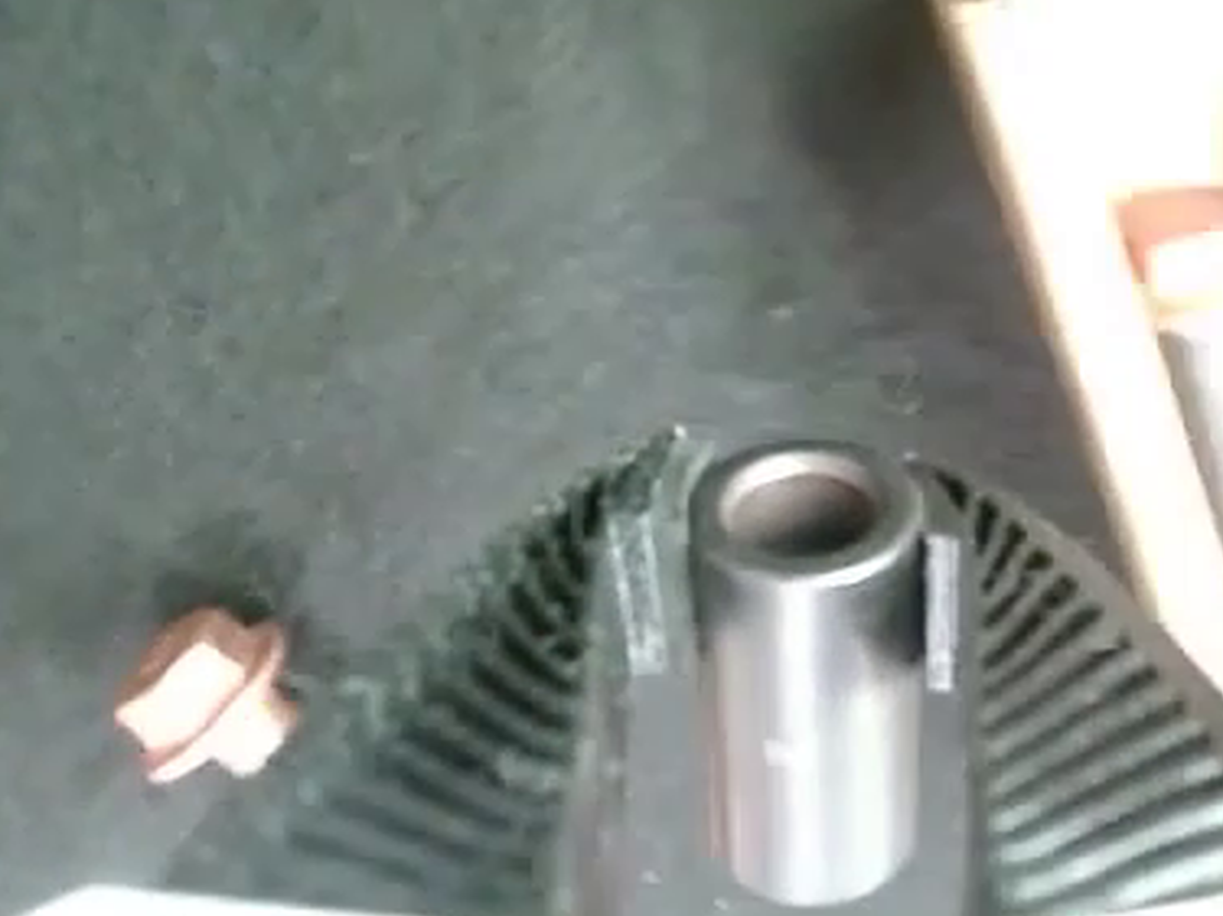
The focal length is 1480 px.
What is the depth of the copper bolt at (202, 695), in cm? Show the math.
Real size ≈ 1.8 cm
Endpoints: (193, 613), (211, 762)
Size in the image = √((211 - 193)² + (762 - 613)²) = 150 px
Distance from the camera = focal length · real size / size in the image = 1480 · 1.8 / 150 = 17.8 cm
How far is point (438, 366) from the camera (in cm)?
18.8
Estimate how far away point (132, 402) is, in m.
0.183
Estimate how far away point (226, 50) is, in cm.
17.1
